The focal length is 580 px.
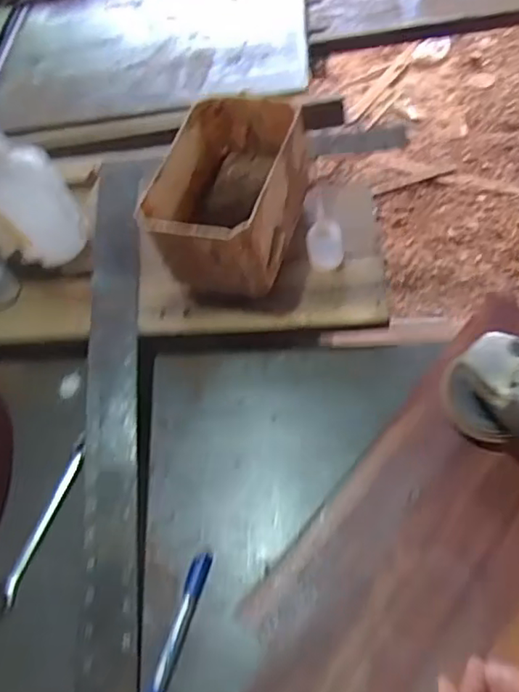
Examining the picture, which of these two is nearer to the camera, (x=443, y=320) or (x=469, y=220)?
(x=443, y=320)

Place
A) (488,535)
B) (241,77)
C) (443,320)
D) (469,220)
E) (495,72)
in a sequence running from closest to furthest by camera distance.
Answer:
(488,535)
(241,77)
(443,320)
(469,220)
(495,72)

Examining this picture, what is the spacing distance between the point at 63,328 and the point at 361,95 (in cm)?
192.4

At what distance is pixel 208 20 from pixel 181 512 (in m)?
1.290

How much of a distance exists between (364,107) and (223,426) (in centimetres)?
190.4

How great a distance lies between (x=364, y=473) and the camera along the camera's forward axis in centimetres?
55.2

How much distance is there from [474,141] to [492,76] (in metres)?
0.368

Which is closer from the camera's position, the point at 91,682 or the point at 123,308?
the point at 91,682

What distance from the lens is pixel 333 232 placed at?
598 millimetres

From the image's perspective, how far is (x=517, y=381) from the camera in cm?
44.6

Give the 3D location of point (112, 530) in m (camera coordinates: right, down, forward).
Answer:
(-0.133, 0.166, 0.561)

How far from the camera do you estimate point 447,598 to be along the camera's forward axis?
49.2 cm

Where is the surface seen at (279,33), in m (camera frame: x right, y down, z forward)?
(0.053, -0.824, 1.458)

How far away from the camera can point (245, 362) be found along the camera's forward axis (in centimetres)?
64.6

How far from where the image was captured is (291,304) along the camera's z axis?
629 mm

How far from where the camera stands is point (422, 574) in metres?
0.506

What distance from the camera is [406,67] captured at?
7.331 ft

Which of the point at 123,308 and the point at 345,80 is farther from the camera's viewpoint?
the point at 345,80

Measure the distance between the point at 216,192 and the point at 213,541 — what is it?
0.379 m

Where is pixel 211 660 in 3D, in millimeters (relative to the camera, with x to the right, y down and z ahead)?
(-38, 261, 520)

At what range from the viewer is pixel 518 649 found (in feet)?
1.510

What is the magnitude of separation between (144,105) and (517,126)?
1.442 meters

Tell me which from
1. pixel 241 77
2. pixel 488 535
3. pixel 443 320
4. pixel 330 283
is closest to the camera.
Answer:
pixel 488 535
